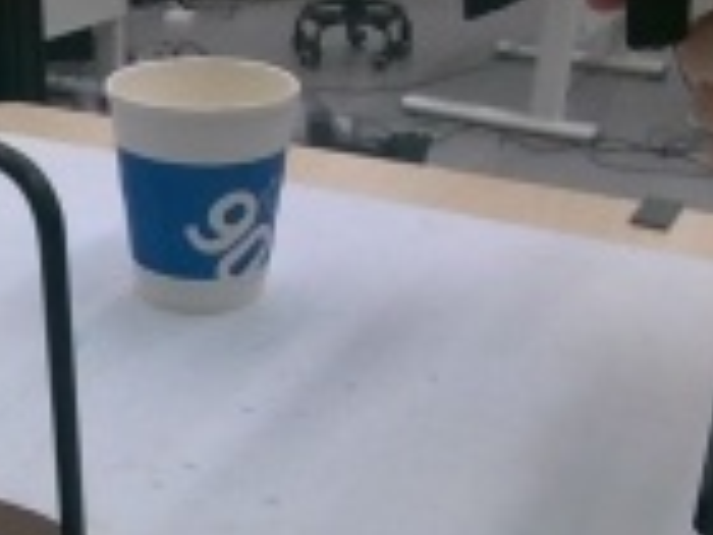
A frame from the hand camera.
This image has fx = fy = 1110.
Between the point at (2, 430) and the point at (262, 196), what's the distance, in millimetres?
Around 144 millimetres
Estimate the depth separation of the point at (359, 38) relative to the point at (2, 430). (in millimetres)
Around 3114 millimetres
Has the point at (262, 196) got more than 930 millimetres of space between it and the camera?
No
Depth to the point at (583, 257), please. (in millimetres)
Around 550 millimetres
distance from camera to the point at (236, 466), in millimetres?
Around 367 millimetres
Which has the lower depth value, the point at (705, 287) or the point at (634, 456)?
The point at (634, 456)
